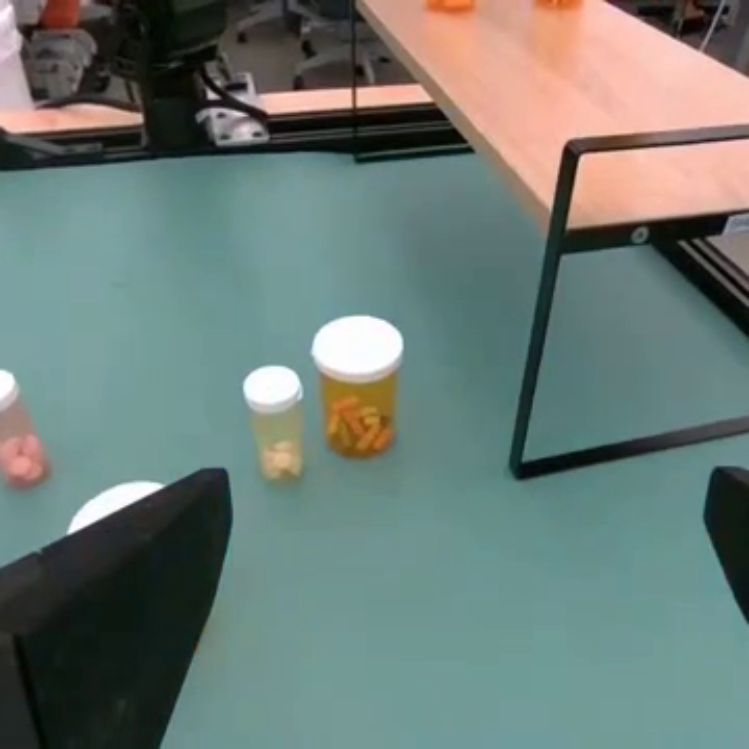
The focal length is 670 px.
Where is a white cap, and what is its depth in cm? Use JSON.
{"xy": [360, 342], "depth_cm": 33.5}
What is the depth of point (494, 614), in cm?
29.7
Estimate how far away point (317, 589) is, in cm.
30.4
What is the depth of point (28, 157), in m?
0.58
